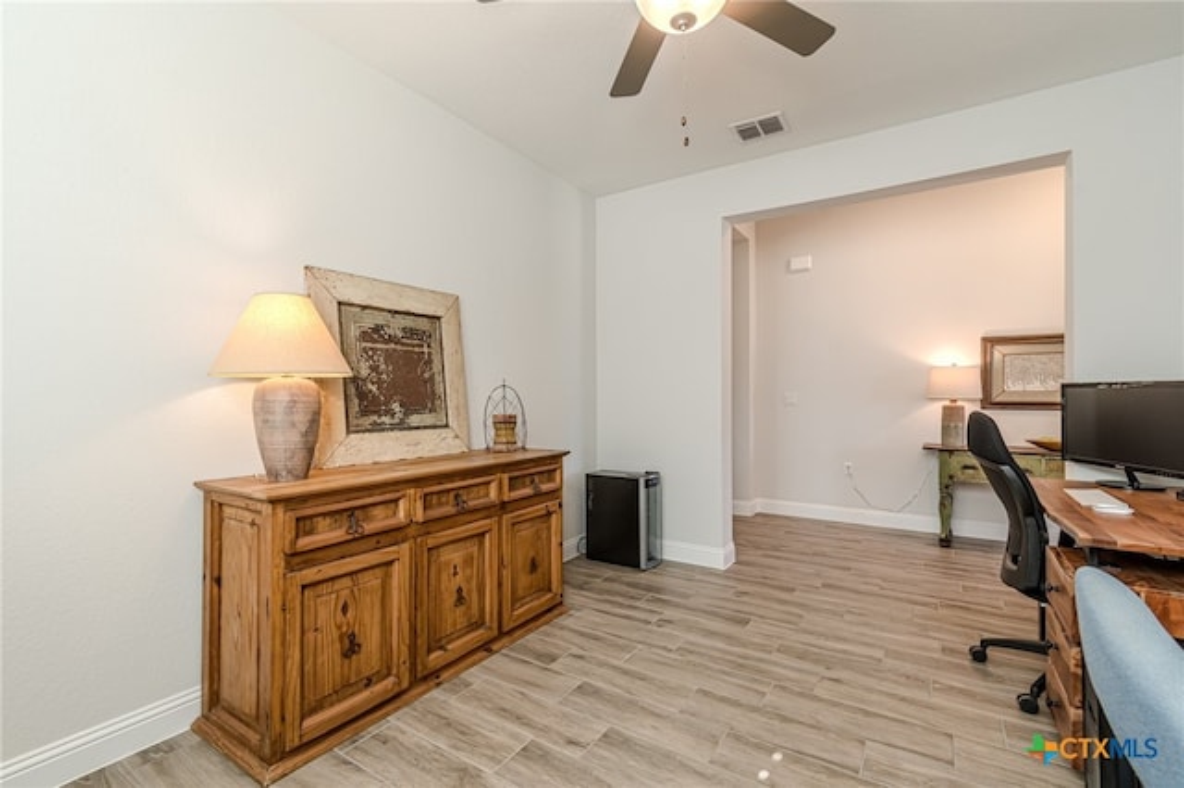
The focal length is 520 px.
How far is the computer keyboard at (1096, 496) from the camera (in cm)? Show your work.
Edge pixels: (1064, 490), (1127, 506)
Actual span ≈ 25.8 cm
Apparent span = √((1127 − 1064)² + (506 − 490)²) = 65 px
Depth = focal length × actual span ÷ apparent span = 520 × 25.8 ÷ 65 = 206.4 cm
